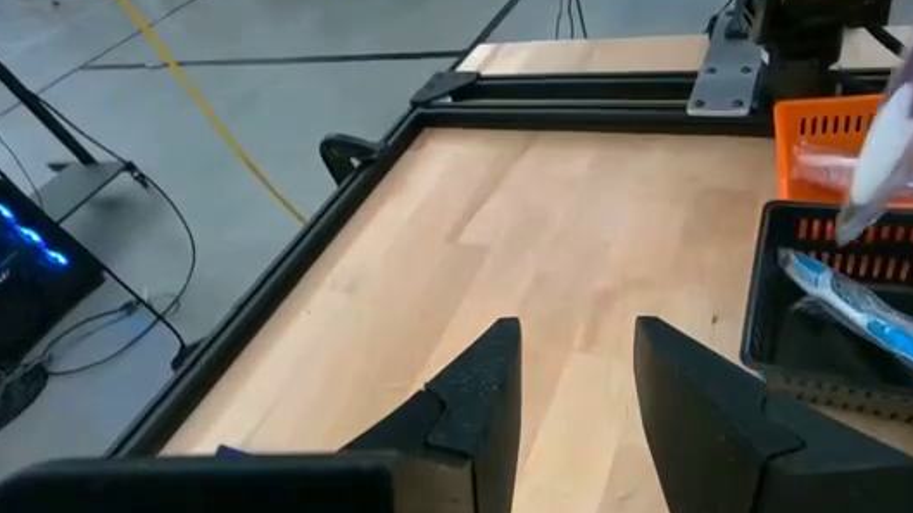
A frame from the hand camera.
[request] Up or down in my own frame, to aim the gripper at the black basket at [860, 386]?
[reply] down
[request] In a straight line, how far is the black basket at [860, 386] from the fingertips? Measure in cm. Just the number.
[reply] 21.1
